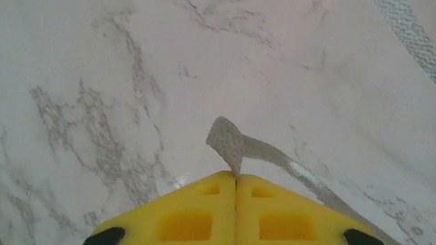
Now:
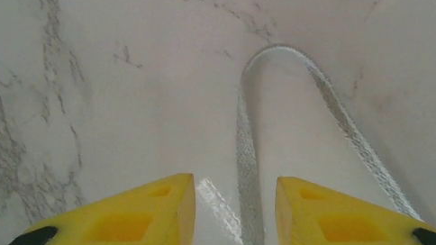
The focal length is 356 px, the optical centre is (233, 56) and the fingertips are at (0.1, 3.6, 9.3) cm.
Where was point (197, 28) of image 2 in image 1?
[227, 47]
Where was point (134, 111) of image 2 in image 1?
[195, 105]
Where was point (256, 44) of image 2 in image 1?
[263, 49]
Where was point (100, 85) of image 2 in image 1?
[171, 93]
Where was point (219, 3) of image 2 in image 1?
[238, 30]
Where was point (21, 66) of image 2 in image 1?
[118, 92]
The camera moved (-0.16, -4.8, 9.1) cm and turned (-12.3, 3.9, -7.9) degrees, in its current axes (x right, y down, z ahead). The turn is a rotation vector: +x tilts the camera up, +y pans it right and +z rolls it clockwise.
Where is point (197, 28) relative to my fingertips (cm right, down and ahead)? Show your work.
Same point in image 1: (227, 47)
Lens distortion: small
With the camera's turn undone = (227, 47) rotated by (12.3, -3.9, 7.9) degrees = (209, -34)
Disparity in y = -34 - 28 = -62 px
Pixels from centre = -34 - 56 = -90 px
Depth = (focal length * move down - pixels from centre * move ahead) / disparity = (356 * (-4.8) - (-90) * 9.1) / (-62) = (-1708.8 - (-819)) / (-62) = -889.8 / (-62) = 14.4 cm
Right of the camera = (x - centre x) * depth / focal length = (197 - 233) * 14.4 / 356 = -1.5 cm
Down from the camera = (y - centre y) * depth / focal length = (28 - 56) * 14.4 / 356 = -1.1 cm
Offset = (right, down, depth) - fingertips = (-1.5, -1.1, 14.4) - (0.1, 3.6, 9.3) = (-1.6, -4.7, 5.1) cm
Between the fingers? no
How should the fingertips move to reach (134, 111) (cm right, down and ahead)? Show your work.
Same point in image 1: (195, 105)
Lens distortion: small
With the camera's turn undone = (195, 105) rotated by (12.3, -3.9, 7.9) degrees = (169, 21)
Disparity in y = 21 - 111 = -90 px
Pixels from centre = 21 - 56 = -35 px
Depth = (focal length * move down - pixels from centre * move ahead) / disparity = (356 * (-4.8) - (-35) * 9.1) / (-90) = (-1708.8 - (-318.5)) / (-90) = -1390.3 / (-90) = 15.4 cm
Right of the camera = (x - centre x) * depth / focal length = (134 - 233) * 15.4 / 356 = -4.3 cm
Down from the camera = (y - centre y) * depth / focal length = (111 - 56) * 15.4 / 356 = 2.4 cm
Offset = (right, down, depth) - fingertips = (-4.3, 2.4, 15.4) - (0.1, 3.6, 9.3) = (-4.4, -1.2, 6.1) cm
Between the fingers? no
